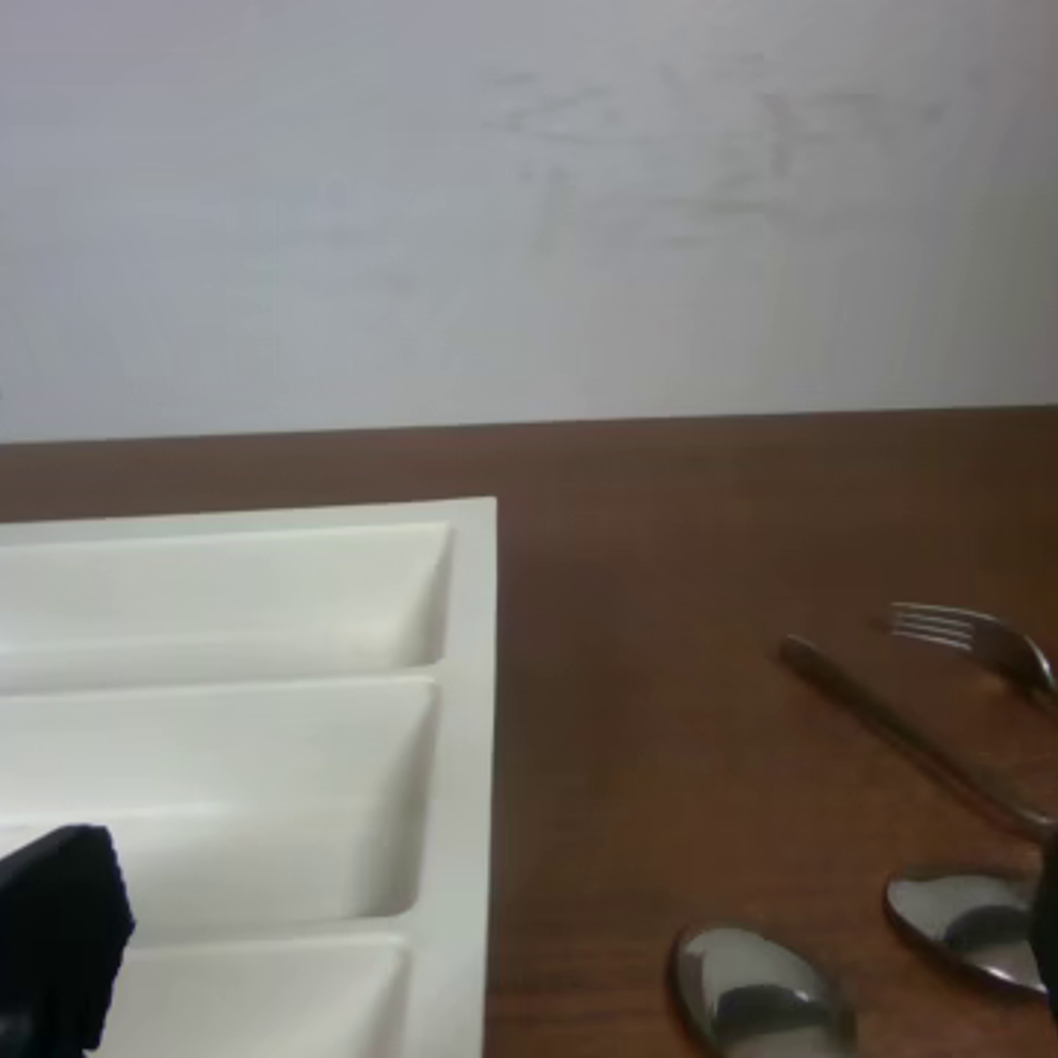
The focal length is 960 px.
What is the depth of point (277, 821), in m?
0.33
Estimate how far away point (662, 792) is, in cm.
33.6
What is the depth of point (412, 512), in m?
0.41
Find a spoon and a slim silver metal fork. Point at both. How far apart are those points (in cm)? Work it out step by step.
Spoon: at (768, 1012), depth ≈ 26.3 cm
Slim silver metal fork: at (944, 627), depth ≈ 41.3 cm
Difference across the image ≈ 14.1 cm
Depth difference = 41.3 - 26.3 = 15.0 cm
Straight-line distance = sqrt(difference across the image^2 + depth difference^2) = sqrt(14.1^2 + 15.0^2) = 20.6 cm
